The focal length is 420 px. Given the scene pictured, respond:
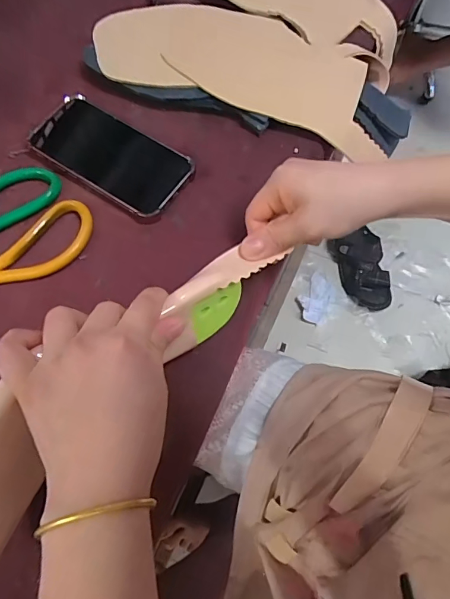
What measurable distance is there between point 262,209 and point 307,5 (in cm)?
29.7

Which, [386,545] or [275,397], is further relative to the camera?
[275,397]

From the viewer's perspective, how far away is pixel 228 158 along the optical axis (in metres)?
0.403

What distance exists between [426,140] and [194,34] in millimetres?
1021

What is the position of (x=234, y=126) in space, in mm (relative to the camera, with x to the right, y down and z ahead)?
(9, -170, 414)

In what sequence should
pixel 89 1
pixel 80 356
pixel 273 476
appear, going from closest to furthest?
1. pixel 80 356
2. pixel 273 476
3. pixel 89 1

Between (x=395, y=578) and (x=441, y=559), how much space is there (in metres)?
0.036

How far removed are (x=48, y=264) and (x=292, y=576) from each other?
13.15 inches

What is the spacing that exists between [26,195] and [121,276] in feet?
0.418

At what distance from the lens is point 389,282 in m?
1.066

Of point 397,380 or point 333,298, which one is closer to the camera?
point 397,380

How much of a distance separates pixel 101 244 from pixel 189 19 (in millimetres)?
269

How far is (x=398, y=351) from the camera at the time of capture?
1.041m

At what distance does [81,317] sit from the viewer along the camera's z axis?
0.277 meters

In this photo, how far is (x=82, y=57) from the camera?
44.1 centimetres

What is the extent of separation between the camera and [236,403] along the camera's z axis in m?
0.386

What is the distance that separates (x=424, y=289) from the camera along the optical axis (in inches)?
42.85

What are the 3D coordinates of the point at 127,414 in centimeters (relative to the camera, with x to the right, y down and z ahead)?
(-5.1, 6.1, 22.5)

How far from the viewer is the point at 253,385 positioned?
389 mm

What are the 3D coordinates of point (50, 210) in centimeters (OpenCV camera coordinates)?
(-15.2, -7.7, 36.9)

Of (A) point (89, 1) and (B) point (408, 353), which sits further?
(B) point (408, 353)

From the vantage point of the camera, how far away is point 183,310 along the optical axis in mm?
290

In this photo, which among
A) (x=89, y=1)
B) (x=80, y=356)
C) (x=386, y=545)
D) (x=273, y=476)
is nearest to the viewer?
(x=80, y=356)
